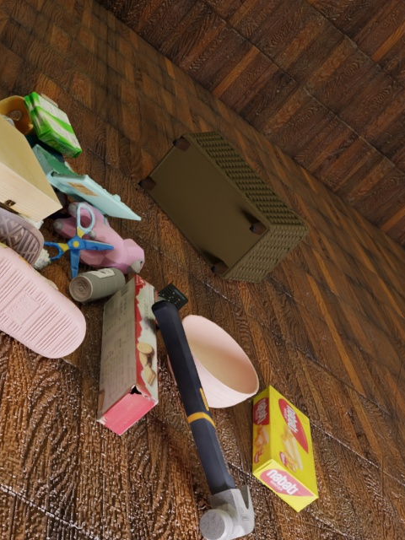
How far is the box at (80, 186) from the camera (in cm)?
126.0
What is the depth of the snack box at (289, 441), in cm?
117.8
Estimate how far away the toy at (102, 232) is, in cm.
126.4
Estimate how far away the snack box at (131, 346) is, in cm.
104.9
